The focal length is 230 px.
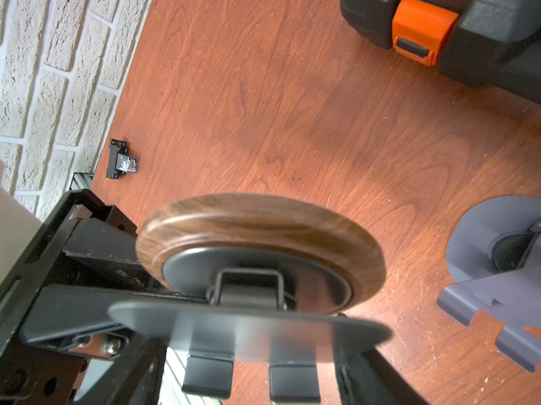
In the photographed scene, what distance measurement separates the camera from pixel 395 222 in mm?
221

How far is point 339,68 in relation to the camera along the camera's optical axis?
23.7cm

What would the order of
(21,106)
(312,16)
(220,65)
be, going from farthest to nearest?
(21,106), (220,65), (312,16)

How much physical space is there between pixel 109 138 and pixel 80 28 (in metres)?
0.185

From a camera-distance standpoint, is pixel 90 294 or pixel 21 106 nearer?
pixel 90 294

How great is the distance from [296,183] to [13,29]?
1.663 ft

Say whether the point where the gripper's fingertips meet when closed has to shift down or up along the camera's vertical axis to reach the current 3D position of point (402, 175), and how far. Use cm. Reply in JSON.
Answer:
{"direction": "up", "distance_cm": 7.2}

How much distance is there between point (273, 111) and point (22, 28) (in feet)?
1.457

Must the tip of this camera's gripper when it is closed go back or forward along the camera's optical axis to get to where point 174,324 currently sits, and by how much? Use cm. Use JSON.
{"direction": "back", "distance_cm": 2.9}

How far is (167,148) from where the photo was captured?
36.2 centimetres

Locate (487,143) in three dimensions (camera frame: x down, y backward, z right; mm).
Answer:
(-43, -192, 167)

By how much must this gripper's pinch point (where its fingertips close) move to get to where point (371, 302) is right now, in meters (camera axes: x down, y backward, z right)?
(0.041, -0.138, 0.105)

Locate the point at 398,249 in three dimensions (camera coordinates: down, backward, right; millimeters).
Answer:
(40, -221, 117)

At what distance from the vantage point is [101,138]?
511 millimetres

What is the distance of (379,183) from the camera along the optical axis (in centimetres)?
22.6

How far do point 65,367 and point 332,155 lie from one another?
25.1cm

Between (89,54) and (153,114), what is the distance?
20.1 cm

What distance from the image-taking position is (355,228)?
0.245ft

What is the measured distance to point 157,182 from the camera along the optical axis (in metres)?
0.377

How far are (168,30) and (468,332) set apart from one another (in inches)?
19.97

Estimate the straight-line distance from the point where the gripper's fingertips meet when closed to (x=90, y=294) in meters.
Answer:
0.076

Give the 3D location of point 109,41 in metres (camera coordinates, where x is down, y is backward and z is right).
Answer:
(-0.298, -0.418, -0.319)

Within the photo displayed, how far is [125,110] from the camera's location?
1.356 ft

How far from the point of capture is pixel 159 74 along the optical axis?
365 mm

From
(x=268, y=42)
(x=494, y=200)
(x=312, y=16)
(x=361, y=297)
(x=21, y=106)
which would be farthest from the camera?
(x=21, y=106)

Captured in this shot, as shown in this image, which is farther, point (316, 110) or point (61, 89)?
point (61, 89)

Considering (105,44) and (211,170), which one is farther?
(105,44)
